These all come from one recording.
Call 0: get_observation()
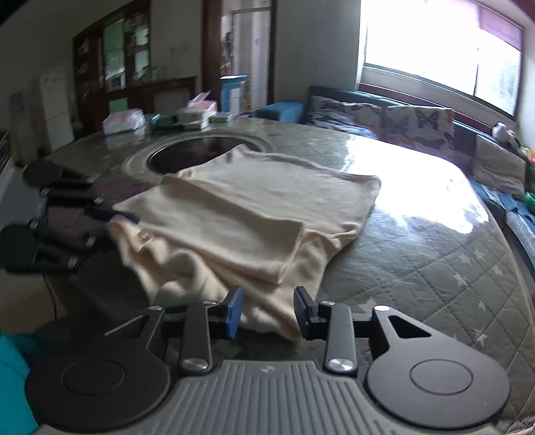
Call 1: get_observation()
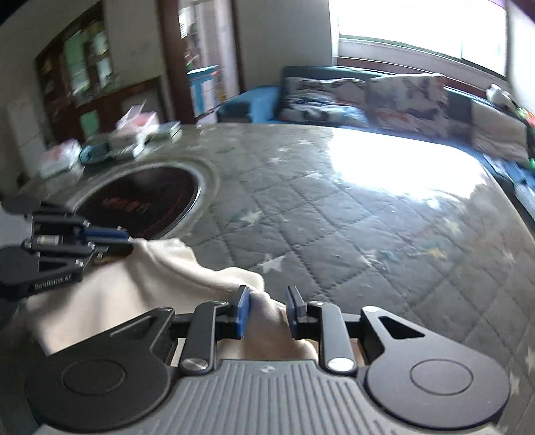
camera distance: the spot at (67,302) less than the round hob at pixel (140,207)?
yep
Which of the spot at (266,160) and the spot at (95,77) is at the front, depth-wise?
the spot at (266,160)
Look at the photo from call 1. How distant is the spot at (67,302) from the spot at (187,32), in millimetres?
4238 mm or so.
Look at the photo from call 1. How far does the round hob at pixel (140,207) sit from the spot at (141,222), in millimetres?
That's roughly 37 mm.
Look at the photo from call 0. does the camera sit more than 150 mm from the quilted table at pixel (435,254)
yep
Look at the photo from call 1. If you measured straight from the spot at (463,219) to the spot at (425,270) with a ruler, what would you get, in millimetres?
Best guess: 121 mm.
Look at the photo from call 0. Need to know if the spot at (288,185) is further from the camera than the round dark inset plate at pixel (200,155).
nope
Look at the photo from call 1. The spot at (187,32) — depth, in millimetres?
Depth: 2791 mm.
